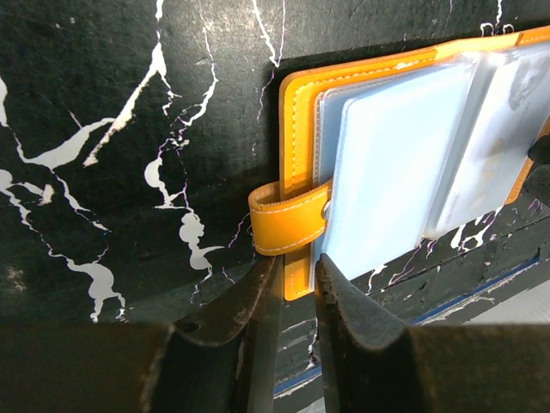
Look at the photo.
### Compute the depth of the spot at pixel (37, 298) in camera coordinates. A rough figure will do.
12 cm

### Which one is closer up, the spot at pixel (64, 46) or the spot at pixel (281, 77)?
The spot at pixel (64, 46)

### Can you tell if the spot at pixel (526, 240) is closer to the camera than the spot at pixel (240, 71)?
No

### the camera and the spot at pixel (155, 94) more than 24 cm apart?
No

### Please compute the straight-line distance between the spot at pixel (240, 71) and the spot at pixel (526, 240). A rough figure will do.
30 cm

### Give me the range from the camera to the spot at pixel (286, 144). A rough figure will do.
11 cm

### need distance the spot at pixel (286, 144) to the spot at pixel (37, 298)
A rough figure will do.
9 cm

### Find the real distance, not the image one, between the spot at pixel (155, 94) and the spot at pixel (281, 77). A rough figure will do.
4 cm

